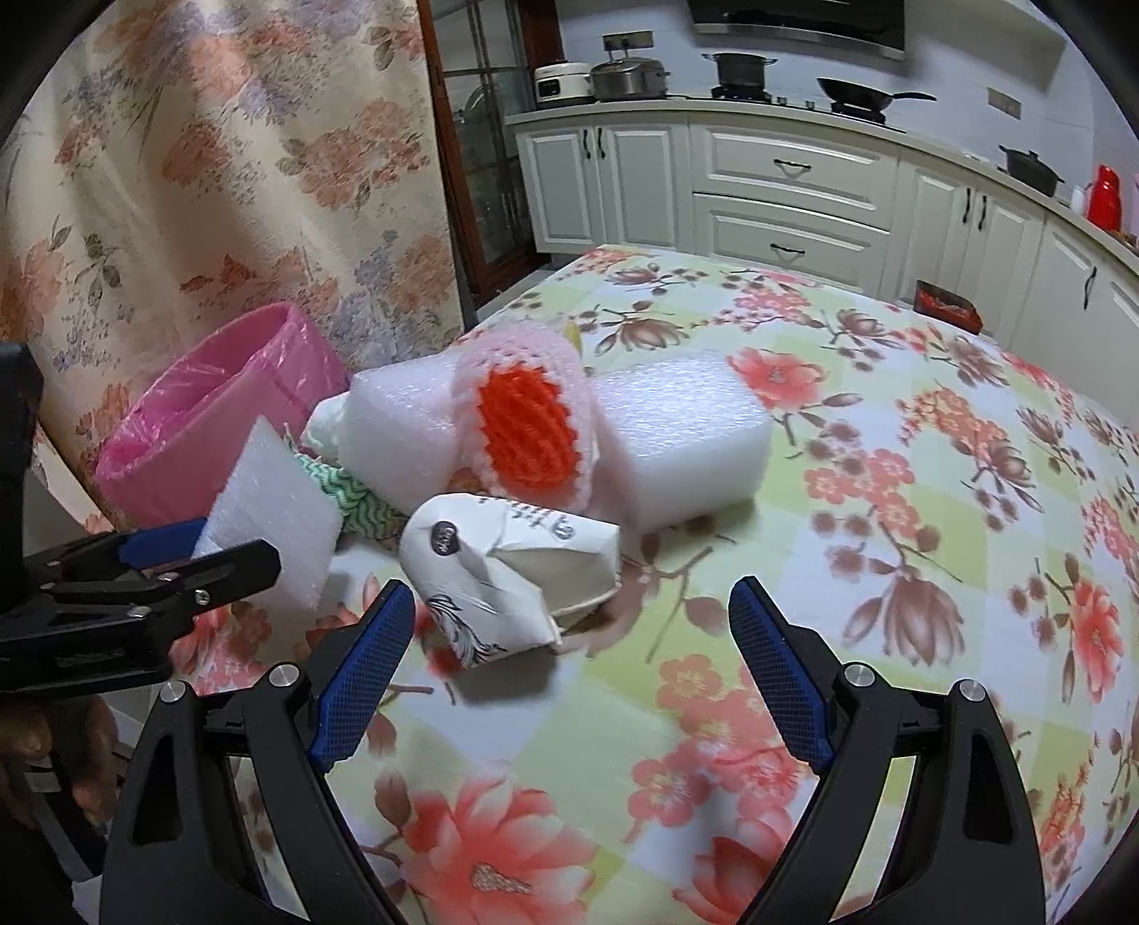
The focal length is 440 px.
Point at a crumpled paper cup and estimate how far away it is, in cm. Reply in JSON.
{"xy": [499, 570], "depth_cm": 14.9}
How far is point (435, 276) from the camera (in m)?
0.605
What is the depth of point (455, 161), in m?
1.453
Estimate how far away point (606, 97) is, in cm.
129.2
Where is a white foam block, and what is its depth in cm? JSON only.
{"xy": [684, 442], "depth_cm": 17.2}
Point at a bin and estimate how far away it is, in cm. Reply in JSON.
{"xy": [214, 413], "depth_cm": 21.8}
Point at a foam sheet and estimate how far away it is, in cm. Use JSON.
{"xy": [275, 513], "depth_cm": 14.4}
